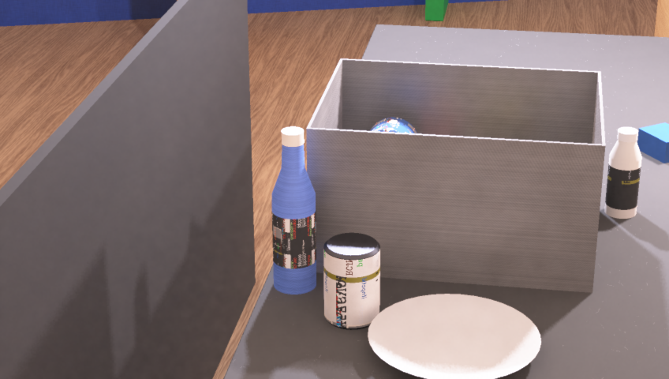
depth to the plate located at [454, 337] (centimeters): 173
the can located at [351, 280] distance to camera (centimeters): 173
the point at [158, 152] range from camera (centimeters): 238
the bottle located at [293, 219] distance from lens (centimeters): 180
